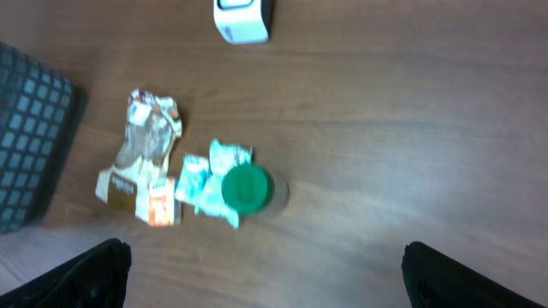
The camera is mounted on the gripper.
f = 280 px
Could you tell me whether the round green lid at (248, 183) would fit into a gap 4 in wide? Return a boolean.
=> True
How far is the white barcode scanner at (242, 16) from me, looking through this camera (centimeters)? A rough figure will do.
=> From the viewpoint of this photo, the white barcode scanner at (242, 16) is 45 cm away.
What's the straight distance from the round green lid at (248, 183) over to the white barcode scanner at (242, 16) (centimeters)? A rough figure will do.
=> The estimated distance from the white barcode scanner at (242, 16) to the round green lid at (248, 183) is 28 cm.
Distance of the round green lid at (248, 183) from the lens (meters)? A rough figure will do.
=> The camera is separated from the round green lid at (248, 183) by 0.35 m.
